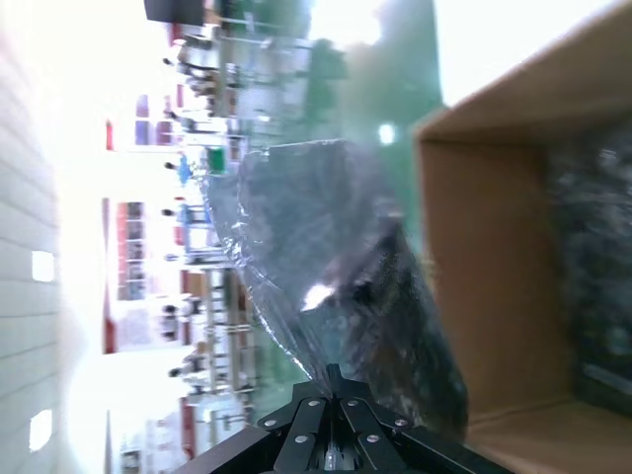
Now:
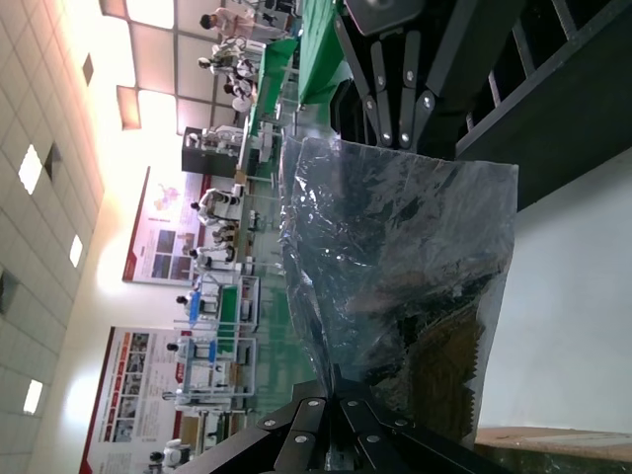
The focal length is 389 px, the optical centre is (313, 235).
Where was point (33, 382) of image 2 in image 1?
[38, 253]
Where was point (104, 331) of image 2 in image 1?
[96, 202]
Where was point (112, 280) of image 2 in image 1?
[92, 150]
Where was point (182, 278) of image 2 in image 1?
[166, 144]
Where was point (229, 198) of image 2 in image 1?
[203, 46]
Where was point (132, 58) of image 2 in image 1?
out of view
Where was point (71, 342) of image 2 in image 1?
[66, 214]
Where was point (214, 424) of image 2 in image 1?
[219, 278]
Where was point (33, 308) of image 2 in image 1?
[16, 182]
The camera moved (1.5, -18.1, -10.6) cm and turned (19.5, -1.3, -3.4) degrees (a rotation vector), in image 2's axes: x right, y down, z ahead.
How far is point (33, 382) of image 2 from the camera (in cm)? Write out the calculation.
In image 1: (38, 253)
Lens distortion: small
With the camera's turn undone = (38, 253) rotated by (-19.5, 1.3, 3.4) degrees = (28, 374)
Disparity in y = 374 - 382 = -8 px, too small to triangulate
Depth by eye ~ 563.3 cm
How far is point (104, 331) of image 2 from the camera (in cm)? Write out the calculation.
In image 1: (96, 202)
Lens distortion: small
With the camera's turn undone = (96, 202) rotated by (-19.5, 1.3, 3.4) degrees = (101, 323)
Disparity in y = 323 - 331 = -8 px, too small to triangulate
Depth by eye ~ 672.6 cm
